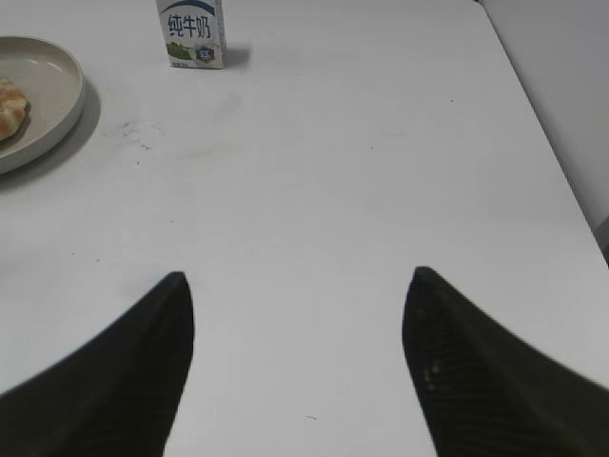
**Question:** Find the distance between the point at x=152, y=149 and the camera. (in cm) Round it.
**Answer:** 45

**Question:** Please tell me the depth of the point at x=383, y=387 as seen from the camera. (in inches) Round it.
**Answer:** 12

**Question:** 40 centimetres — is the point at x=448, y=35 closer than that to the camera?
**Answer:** no

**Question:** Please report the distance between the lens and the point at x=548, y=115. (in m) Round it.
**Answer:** 0.46

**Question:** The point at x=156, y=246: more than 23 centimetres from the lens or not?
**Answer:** yes

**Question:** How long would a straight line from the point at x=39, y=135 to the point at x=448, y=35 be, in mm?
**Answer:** 451

